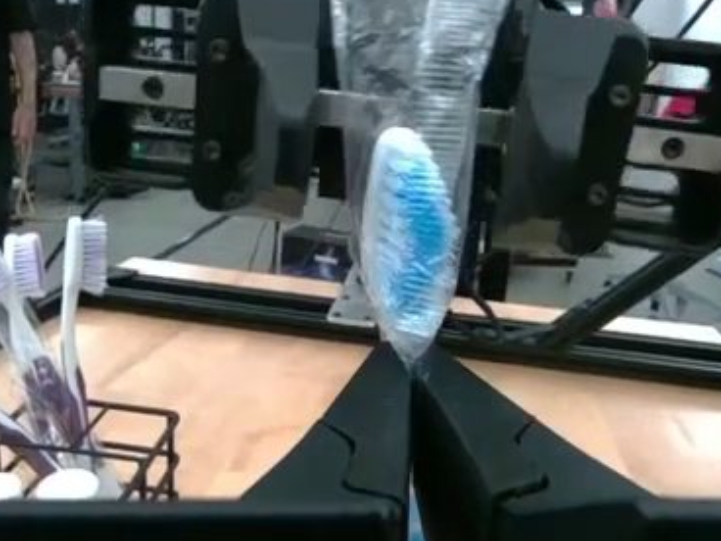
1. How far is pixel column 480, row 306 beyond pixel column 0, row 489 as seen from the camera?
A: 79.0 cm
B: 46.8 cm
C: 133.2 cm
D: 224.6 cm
B: 46.8 cm
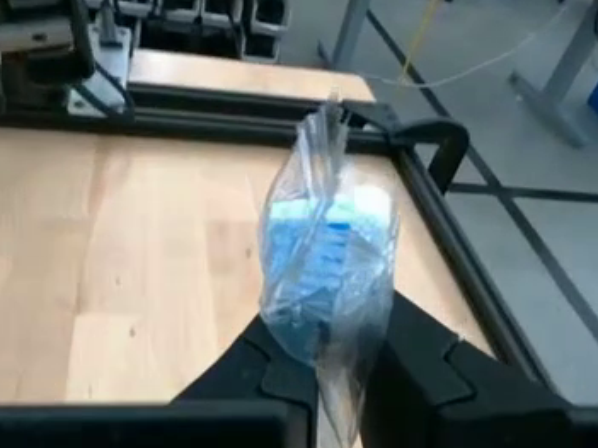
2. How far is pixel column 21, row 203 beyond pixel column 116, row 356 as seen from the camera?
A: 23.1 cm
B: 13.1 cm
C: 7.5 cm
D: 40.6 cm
C: 7.5 cm
